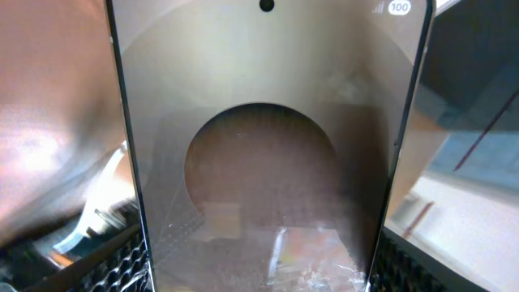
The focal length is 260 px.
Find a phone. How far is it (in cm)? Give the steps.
Pixel: (268, 83)
Endpoints: (129, 145), (399, 145)
Apparent size = 399 - 129 = 270 px
Physical size ~ 8.0 cm
Distance = focal length * physical size / apparent size = 260 * 8.0 / 270 = 7.7 cm
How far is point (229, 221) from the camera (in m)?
0.088
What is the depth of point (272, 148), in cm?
7.9
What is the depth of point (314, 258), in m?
0.091
